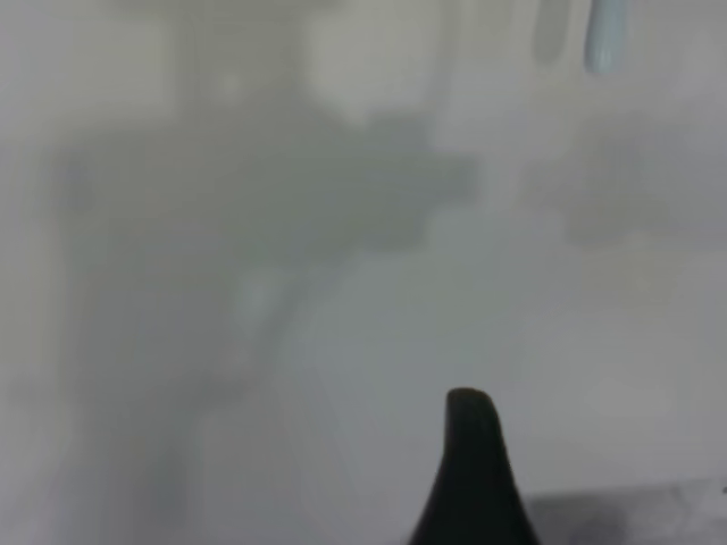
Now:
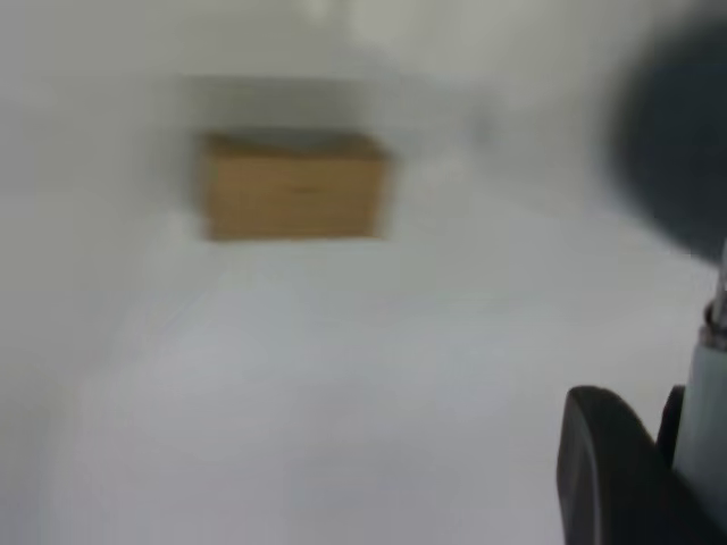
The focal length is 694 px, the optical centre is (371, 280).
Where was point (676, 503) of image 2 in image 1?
on the gripper
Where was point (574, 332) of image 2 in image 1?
out of view
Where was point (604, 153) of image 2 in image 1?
out of view
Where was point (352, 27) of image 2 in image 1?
out of view
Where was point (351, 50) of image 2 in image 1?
out of view
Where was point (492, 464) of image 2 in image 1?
out of view
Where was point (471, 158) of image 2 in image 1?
out of view
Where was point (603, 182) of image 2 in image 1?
out of view
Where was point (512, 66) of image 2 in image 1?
out of view
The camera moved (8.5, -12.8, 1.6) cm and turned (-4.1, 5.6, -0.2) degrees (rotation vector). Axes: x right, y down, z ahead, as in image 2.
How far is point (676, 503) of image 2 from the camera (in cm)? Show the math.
Same point in image 1: it moves with the camera, so can't triangulate
Estimated depth ≈ 9.1 cm
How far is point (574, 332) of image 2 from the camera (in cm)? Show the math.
Same point in image 1: out of view, so can't triangulate
Estimated depth ≈ 31.7 cm
